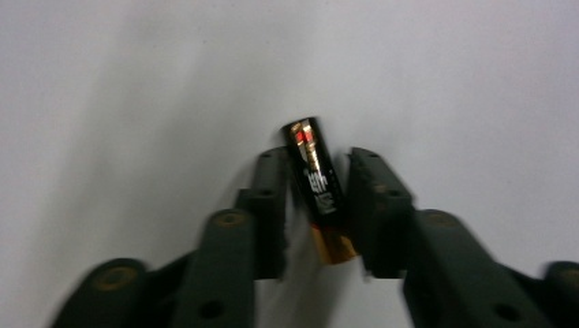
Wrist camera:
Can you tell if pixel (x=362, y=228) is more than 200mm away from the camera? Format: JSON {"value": false}
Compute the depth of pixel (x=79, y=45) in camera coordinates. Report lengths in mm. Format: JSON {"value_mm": 108}
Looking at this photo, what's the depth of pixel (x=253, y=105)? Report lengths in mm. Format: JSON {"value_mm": 110}
